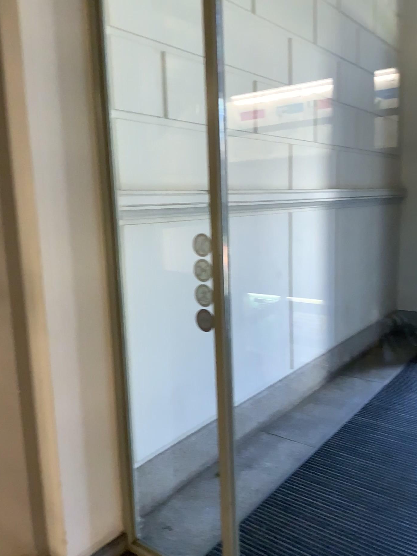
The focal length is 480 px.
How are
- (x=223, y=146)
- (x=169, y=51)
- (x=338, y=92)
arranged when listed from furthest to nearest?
(x=338, y=92) > (x=223, y=146) > (x=169, y=51)

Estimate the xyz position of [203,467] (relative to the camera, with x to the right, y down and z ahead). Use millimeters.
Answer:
(-35, 1249, 3177)

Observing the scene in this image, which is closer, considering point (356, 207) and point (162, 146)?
point (162, 146)

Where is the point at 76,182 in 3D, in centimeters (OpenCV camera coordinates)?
(-59, -43, 214)

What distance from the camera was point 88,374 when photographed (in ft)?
7.52

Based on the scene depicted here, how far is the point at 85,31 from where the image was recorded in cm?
210

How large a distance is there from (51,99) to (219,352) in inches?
50.2

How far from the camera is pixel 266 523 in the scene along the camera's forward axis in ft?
8.68

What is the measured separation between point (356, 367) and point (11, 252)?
3847 mm

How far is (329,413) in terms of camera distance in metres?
3.95

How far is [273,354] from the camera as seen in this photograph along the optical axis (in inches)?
154

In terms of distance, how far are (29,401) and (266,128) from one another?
251cm

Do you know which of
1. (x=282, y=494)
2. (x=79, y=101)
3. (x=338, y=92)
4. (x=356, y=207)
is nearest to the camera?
(x=79, y=101)

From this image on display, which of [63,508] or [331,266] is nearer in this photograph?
[63,508]

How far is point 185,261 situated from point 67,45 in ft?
4.45

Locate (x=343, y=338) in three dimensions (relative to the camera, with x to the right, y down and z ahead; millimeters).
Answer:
(1362, 614, 4872)

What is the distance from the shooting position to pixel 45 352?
2.13m

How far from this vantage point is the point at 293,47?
12.9 ft

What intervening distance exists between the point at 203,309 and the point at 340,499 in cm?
163

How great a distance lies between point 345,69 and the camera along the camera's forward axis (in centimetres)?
448

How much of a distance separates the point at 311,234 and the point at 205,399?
6.09 ft

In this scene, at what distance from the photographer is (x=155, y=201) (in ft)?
8.69

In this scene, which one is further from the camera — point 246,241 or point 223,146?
point 246,241
